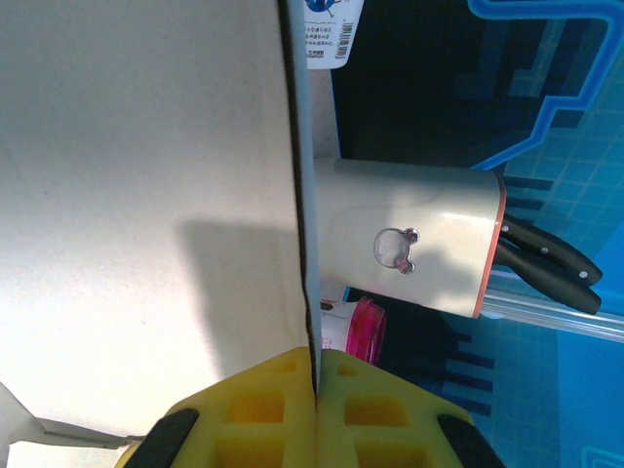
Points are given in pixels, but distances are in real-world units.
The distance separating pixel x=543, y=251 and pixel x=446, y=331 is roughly 40 cm.
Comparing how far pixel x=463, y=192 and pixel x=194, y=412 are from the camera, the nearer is pixel x=194, y=412.
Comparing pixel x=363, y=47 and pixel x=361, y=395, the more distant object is pixel x=363, y=47.
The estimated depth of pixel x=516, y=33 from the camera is 39 cm.
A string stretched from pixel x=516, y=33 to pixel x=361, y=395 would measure 45 cm.
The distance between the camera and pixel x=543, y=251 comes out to 40 cm.
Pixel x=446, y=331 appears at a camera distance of 76 cm.
